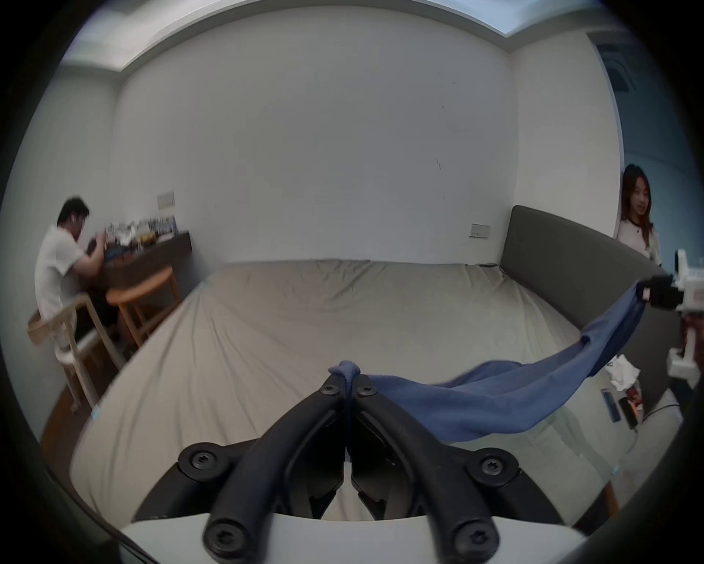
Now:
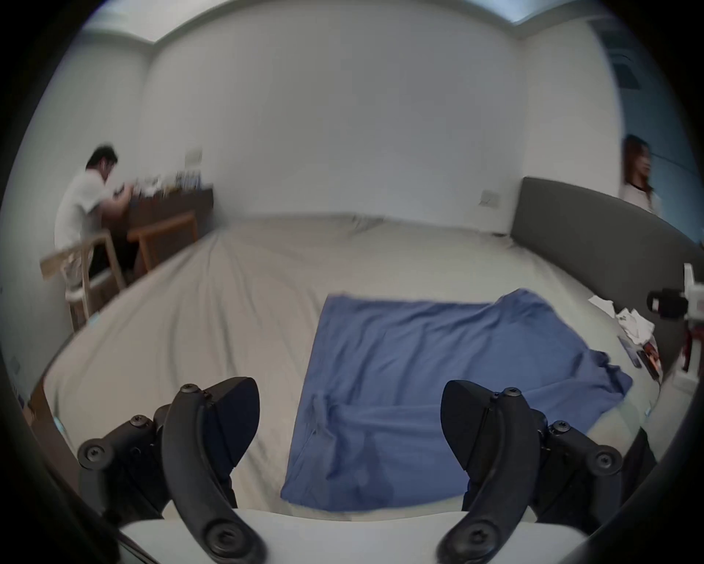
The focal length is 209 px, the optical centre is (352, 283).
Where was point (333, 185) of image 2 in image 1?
[315, 230]
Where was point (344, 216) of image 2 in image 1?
[329, 262]
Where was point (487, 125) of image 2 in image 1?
[478, 152]
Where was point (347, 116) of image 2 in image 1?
[328, 152]
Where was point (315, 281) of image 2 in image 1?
[307, 379]
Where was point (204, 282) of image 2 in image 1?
[193, 382]
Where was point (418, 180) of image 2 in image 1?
[406, 218]
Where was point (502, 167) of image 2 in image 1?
[493, 196]
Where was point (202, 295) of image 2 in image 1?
[195, 402]
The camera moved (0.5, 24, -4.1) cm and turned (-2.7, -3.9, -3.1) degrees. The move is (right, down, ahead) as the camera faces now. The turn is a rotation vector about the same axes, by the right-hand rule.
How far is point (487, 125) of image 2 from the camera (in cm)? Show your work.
Same point in image 1: (478, 152)
Lens distortion: too large to triangulate
Estimated depth ≈ 98.3 cm
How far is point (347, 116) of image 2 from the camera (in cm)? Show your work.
Same point in image 1: (328, 152)
Lens distortion: too large to triangulate
Estimated depth ≈ 101.2 cm
